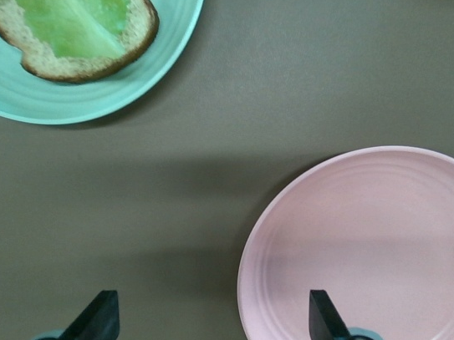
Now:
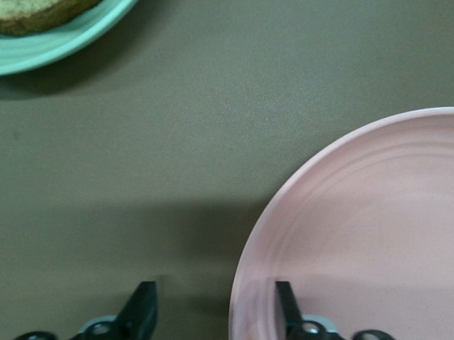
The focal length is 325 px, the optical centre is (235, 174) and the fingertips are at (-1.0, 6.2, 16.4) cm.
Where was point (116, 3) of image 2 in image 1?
[153, 63]
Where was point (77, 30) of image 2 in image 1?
[123, 80]
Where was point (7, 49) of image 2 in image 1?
[71, 94]
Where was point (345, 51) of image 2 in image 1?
[326, 92]
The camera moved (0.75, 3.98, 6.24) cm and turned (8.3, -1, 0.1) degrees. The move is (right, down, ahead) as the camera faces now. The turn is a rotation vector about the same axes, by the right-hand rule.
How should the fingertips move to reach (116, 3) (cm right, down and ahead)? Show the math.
Same point in image 1: (153, 63)
Lens distortion: small
Corrected for the turn = (153, 63) rotated by (-8.3, 1, -0.1) degrees = (162, 114)
Parallax in y = 114 - 3 = 111 px
Pixels from centre = 114 - 174 = -60 px
Depth = (focal length * move down - pixels from centre * move ahead) / parallax = (325 * 3.98 - (-60) * 6.24) / 111 = (1293.5 - (-374.4)) / 111 = 1667.9 / 111 = 15.0 cm
Right of the camera = (x - centre x) * depth / focal length = (116 - 235) * 15.0 / 325 = -5.5 cm
Down from the camera = (y - centre y) * depth / focal length = (3 - 174) * 15.0 / 325 = -7.9 cm
Offset = (right, down, depth) - fingertips = (-5.5, -7.9, 15.0) - (-1.0, 6.2, 16.4) = (-4.5, -14.1, -1.4) cm
Between the fingers? no
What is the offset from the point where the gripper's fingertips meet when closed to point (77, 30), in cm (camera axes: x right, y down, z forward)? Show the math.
Same point in image 1: (123, 80)
Lens distortion: small
Corrected for the turn = (123, 80) rotated by (-8.3, 1, -0.1) degrees = (132, 130)
Parallax in y = 130 - 30 = 100 px
Pixels from centre = 130 - 174 = -44 px
Depth = (focal length * move down - pixels from centre * move ahead) / parallax = (325 * 3.98 - (-44) * 6.24) / 100 = (1293.5 - (-274.56)) / 100 = 1568.06 / 100 = 15.7 cm
Right of the camera = (x - centre x) * depth / focal length = (77 - 235) * 15.7 / 325 = -7.6 cm
Down from the camera = (y - centre y) * depth / focal length = (30 - 174) * 15.7 / 325 = -7.0 cm
Offset = (right, down, depth) - fingertips = (-7.6, -7.0, 15.7) - (-1.0, 6.2, 16.4) = (-6.6, -13.2, -0.7) cm
Between the fingers? no
